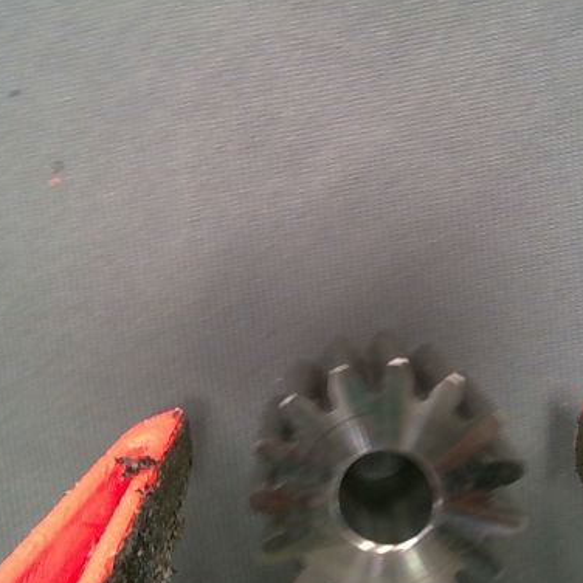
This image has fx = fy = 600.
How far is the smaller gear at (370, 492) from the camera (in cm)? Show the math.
Physical span ≈ 4.0 cm
Opposite edges: (263, 546), (499, 428)
Apparent span = sqrt((499 - 263)^2 + (546 - 428)^2) = 264 px
Distance from the camera = focal length * physical span / apparent span = 600 * 4.0 / 264 = 9.1 cm
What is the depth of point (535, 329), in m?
0.111
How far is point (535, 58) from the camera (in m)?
0.107
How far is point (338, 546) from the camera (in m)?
0.090
